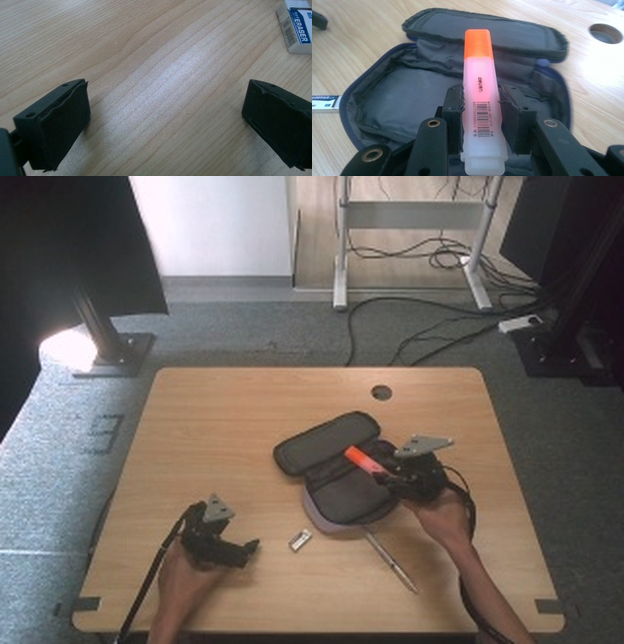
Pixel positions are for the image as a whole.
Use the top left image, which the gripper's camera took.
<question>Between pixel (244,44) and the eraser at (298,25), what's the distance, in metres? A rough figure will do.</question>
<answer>Estimated: 0.04 metres.</answer>
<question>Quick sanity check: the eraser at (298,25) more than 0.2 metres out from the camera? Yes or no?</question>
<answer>No</answer>
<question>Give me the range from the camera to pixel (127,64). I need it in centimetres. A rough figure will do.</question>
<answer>That's 11 centimetres.</answer>
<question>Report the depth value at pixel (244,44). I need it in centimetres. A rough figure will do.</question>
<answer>12 centimetres or so.</answer>
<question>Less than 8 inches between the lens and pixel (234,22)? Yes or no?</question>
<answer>Yes</answer>
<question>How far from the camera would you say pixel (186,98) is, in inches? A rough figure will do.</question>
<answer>4 inches or so.</answer>
